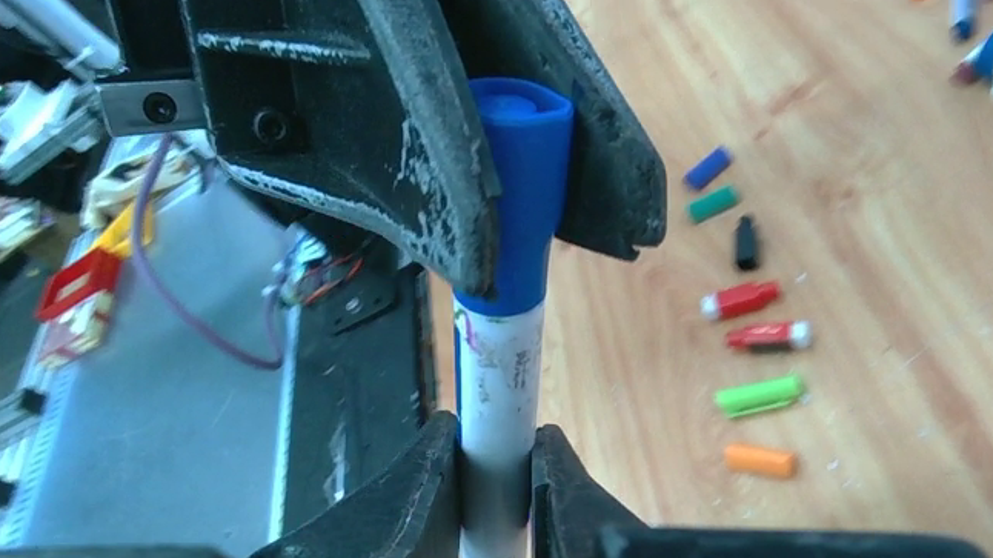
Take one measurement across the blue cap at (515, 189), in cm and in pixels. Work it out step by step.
Actual size ≈ 3.5 cm
Edges: (506, 315), (523, 81)
Size in the image = sqrt((523 - 506)^2 + (315 - 81)^2) = 235 px
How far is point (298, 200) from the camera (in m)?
0.107
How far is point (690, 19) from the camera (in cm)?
50.6
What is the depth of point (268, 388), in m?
0.546
